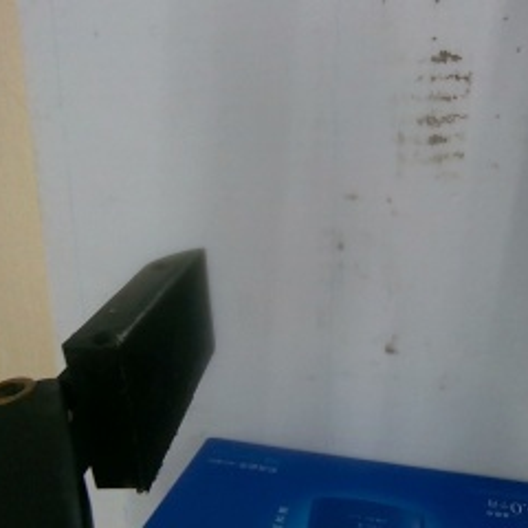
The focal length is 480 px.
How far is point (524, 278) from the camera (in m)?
0.289
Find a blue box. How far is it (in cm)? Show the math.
Position in the image: (249, 487)
Endpoints: (177, 482), (524, 482)
Span in pixels = 524 - 177 = 347 px
Real span ≈ 22.8 cm
Depth = focal length · real span / span in pixels = 480 · 22.8 / 347 = 31.5 cm
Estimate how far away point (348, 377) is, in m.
0.320
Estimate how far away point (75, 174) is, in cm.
31.6
